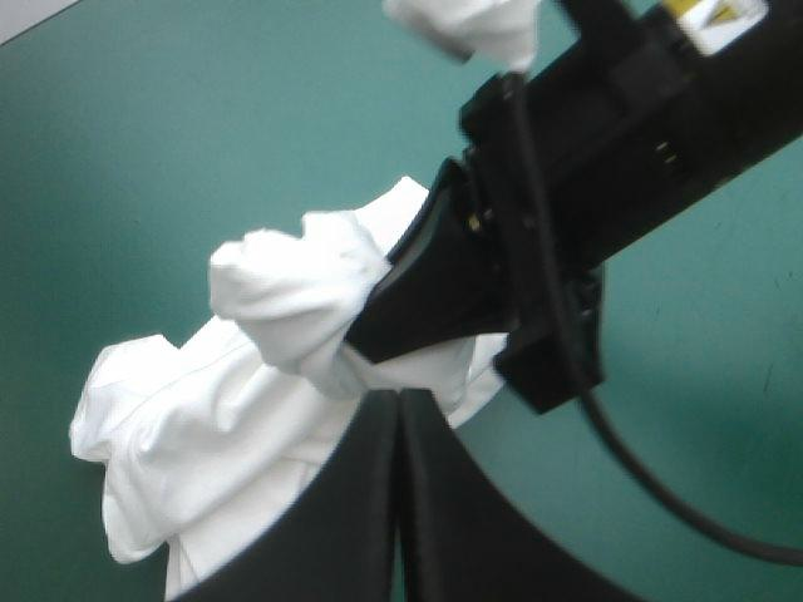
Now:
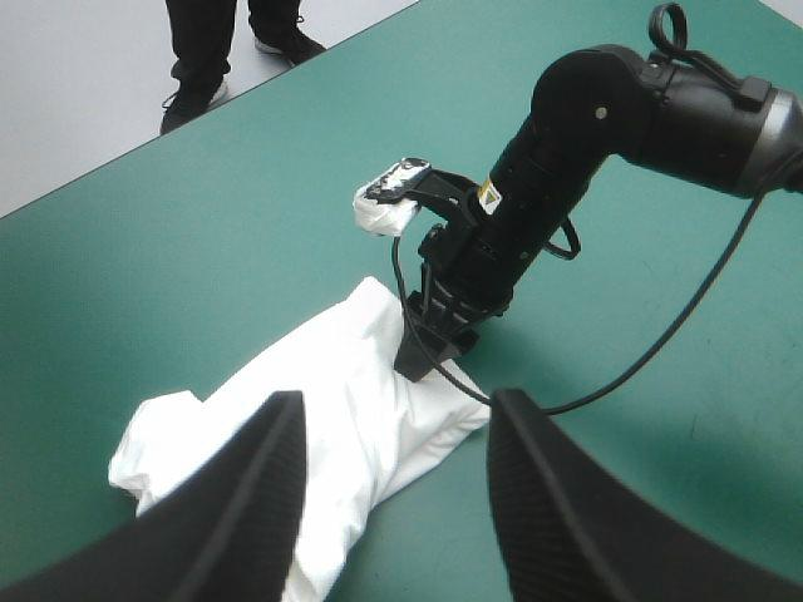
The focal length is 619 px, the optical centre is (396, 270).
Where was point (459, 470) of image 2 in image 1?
[491, 434]
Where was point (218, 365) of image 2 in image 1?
[197, 301]
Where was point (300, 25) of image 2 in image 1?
out of view
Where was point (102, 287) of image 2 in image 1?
[45, 198]
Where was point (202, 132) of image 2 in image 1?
out of view
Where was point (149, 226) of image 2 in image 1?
[101, 118]
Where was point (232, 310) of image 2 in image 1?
[211, 232]
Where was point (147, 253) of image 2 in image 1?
[100, 155]
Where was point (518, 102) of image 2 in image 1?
out of view
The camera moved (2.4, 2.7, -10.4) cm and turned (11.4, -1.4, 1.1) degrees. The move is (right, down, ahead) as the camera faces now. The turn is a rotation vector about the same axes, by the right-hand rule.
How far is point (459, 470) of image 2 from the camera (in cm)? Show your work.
In image 1: (491, 434)
Lens distortion: small
Corrected for the turn = (491, 434) rotated by (-11.4, 1.4, -1.1) degrees = (519, 574)
Disparity in y = 574 - 470 = 104 px
Pixels from centre = 574 - 270 = 304 px
Depth = (focal length * move down - pixels from centre * move ahead) / disparity = (619 * 2.7 - 304 * (-10.4)) / 104 = (1671.3 - (-3161.6)) / 104 = 4832.9 / 104 = 46.5 cm
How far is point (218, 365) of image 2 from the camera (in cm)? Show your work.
In image 1: (197, 301)
Lens distortion: small
Corrected for the turn = (197, 301) rotated by (-11.4, 1.4, -1.1) degrees = (210, 430)
Disparity in y = 430 - 365 = 65 px
Pixels from centre = 430 - 270 = 160 px
Depth = (focal length * move down - pixels from centre * move ahead) / disparity = (619 * 2.7 - 160 * (-10.4)) / 65 = (1671.3 - (-1664)) / 65 = 3335.3 / 65 = 51.3 cm
